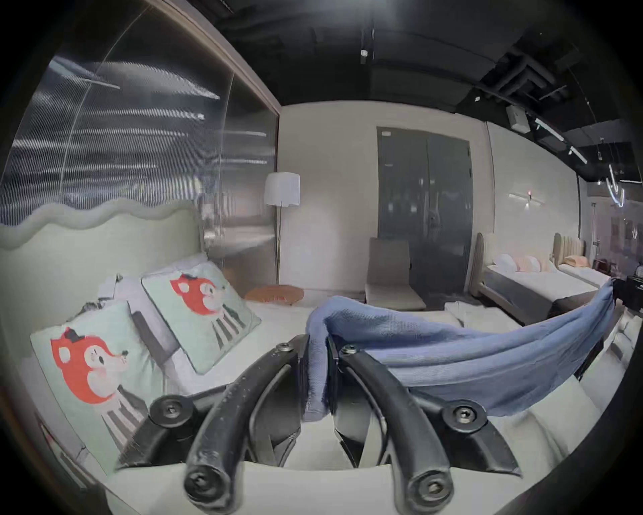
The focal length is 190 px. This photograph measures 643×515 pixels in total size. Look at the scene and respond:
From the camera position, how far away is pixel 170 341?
0.54m

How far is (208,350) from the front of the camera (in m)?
0.55

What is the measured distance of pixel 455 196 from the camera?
2.16 m

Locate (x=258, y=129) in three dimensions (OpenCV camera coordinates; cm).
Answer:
(-75.0, -151.1, 184.9)

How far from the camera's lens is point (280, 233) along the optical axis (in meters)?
2.54

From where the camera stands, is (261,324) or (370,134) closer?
(261,324)

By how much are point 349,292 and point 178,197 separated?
226.4cm

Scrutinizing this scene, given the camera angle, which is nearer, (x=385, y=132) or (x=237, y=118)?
(x=237, y=118)

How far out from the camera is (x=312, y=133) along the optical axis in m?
2.27

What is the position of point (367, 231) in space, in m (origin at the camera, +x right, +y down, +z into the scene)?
(0.588, -0.332, 2.426)

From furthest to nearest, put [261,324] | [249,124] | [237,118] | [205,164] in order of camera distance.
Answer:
1. [249,124]
2. [237,118]
3. [205,164]
4. [261,324]

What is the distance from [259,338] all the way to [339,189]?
209.4 cm

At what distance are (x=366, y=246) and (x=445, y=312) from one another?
5.306 feet

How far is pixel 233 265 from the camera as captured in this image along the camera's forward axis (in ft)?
5.38

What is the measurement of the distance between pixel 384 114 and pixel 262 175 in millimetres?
1873

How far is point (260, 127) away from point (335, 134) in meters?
1.00

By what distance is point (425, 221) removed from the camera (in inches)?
90.40

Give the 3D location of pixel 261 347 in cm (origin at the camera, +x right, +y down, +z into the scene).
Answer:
(-24.5, 36.4, 69.3)

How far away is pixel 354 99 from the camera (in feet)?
6.81

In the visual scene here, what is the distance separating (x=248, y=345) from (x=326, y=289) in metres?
1.96

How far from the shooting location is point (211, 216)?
1297mm

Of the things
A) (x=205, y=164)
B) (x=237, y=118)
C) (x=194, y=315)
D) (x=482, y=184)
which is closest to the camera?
(x=194, y=315)

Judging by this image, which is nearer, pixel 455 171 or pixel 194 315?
pixel 194 315
